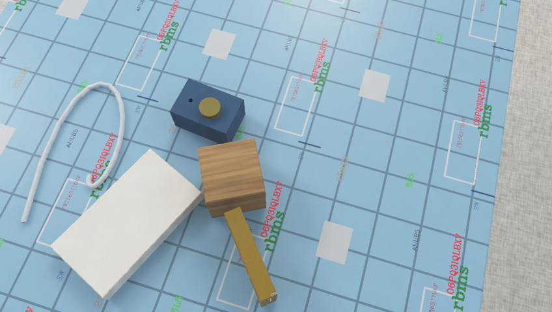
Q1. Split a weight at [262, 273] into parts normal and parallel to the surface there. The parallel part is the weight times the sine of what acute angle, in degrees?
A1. 0

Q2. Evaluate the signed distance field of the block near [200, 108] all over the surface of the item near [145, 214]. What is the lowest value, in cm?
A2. 3.9

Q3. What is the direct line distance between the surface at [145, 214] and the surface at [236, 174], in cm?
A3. 9.7

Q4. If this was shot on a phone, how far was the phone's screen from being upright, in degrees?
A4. 68

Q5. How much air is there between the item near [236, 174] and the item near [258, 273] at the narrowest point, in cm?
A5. 1.0

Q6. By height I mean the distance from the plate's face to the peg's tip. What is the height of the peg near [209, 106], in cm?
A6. 0.7

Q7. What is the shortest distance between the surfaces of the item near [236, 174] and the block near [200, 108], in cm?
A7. 1.8

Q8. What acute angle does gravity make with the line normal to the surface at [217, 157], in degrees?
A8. 0

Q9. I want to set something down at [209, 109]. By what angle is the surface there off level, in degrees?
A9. 0

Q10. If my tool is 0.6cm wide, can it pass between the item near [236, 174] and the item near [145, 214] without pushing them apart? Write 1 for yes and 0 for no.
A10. 0

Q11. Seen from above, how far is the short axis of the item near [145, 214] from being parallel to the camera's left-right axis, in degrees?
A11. 37

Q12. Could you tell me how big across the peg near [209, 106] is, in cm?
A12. 2.1

